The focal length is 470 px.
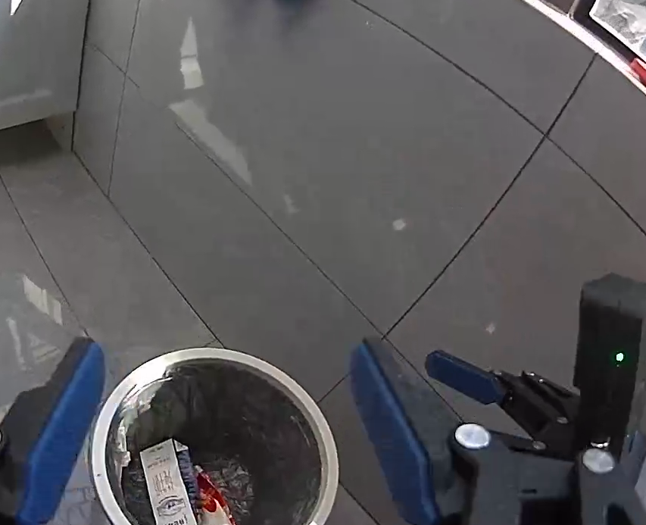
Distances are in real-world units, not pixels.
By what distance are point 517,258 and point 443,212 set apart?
0.285ft

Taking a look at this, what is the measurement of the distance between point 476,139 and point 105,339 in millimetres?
642

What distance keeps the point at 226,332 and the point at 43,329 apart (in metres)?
0.315

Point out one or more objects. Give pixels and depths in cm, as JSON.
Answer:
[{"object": "tiled wall", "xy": [387, 136], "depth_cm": 45.1}, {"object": "round white-rimmed bin", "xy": [114, 507], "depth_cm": 33.9}]

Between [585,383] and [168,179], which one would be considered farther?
[168,179]

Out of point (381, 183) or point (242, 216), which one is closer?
point (381, 183)

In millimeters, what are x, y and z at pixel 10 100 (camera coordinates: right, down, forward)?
(-600, -314, 716)

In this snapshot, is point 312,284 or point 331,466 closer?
point 331,466

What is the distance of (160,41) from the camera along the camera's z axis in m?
0.613

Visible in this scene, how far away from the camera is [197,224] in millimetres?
723

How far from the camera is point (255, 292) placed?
0.688 m

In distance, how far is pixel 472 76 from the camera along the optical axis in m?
0.374

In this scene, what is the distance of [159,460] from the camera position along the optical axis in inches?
21.05

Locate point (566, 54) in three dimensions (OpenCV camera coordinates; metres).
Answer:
(0.206, -0.157, 0.312)

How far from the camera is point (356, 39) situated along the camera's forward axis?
425 millimetres

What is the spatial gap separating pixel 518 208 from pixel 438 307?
144 mm

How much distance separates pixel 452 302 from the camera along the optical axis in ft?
1.566

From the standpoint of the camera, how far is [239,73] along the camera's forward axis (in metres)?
0.541
